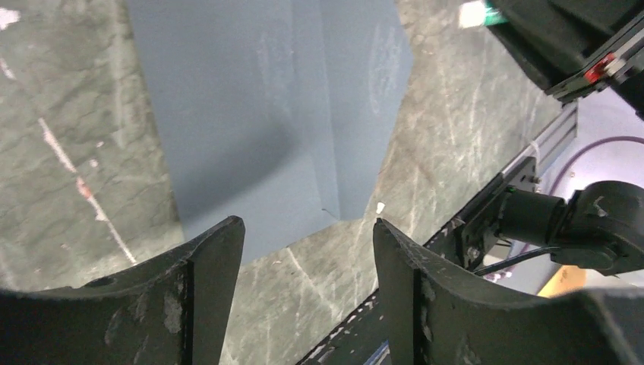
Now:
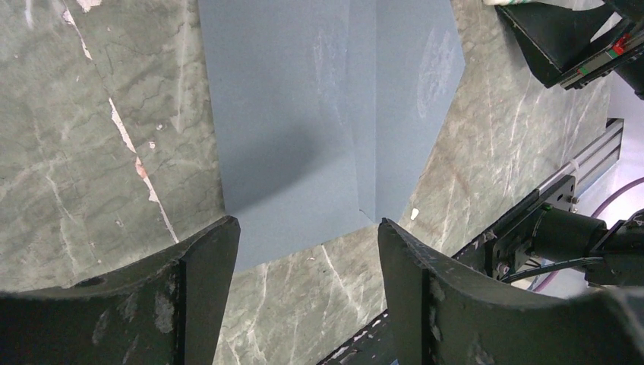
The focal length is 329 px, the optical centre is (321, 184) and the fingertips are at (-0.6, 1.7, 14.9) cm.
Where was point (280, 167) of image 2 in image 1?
[235, 174]
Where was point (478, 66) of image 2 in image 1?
[431, 58]
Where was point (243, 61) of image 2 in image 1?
[184, 70]
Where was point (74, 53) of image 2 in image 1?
out of view
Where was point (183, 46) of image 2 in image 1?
[117, 58]
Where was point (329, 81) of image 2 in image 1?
[277, 84]
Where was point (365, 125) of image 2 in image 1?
[320, 125]
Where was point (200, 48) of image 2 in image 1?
[137, 60]
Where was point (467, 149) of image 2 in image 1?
[427, 139]
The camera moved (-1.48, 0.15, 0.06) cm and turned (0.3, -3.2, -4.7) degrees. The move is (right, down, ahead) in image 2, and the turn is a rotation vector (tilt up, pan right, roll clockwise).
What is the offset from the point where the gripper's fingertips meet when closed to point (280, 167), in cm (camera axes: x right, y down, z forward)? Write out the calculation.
In image 1: (235, 174)
Lens distortion: small
With the camera's turn undone = (235, 174) rotated by (-0.3, 3.2, 4.7) degrees = (255, 170)
Disparity in x = 255 − 280 = -25 px
Pixels from centre = 255 − 321 = -66 px
Depth = (focal length × move right − pixels from centre × move ahead) / disparity = (329 × (-1.48) − (-66) × 0.06) / (-25) = (-486.92 − (-3.96)) / (-25) = -482.96 / (-25) = 19.3 cm
Right of the camera = (x − centre x) × depth / focal length = (280 − 321) × 19.3 / 329 = -2.4 cm
Down from the camera = (y − centre y) × depth / focal length = (167 − 184) × 19.3 / 329 = -1.0 cm
From the fingertips = (right, down, depth) − fingertips = (-2.4, -1.0, 19.3) − (-0.6, 1.7, 14.9) = (-1.8, -2.7, 4.4) cm
Between the fingers? no
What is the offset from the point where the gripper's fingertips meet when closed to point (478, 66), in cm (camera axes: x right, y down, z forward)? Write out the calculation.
In image 1: (431, 58)
Lens distortion: small, but the point shifts too little to triangulate reliably
Depth by eye ≈ 28.1 cm
Right of the camera ≈ 13.6 cm
Down from the camera ≈ -10.2 cm
From the fingertips = (right, down, depth) − fingertips = (13.6, -10.2, 28.1) − (-0.6, 1.7, 14.9) = (14.2, -11.9, 13.2) cm
Between the fingers? no
